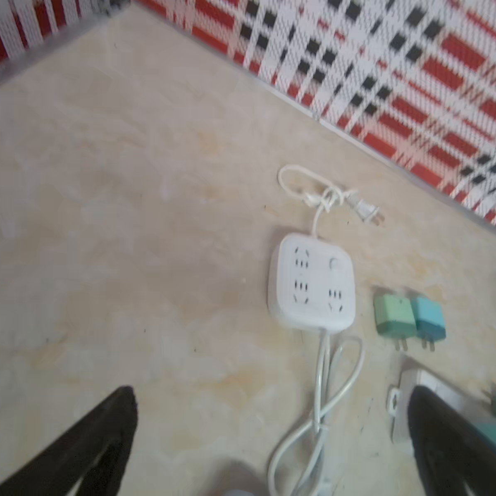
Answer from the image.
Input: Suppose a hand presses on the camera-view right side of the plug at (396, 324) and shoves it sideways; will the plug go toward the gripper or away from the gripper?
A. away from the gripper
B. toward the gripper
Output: B.
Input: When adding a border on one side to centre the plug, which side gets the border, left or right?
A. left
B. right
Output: B.
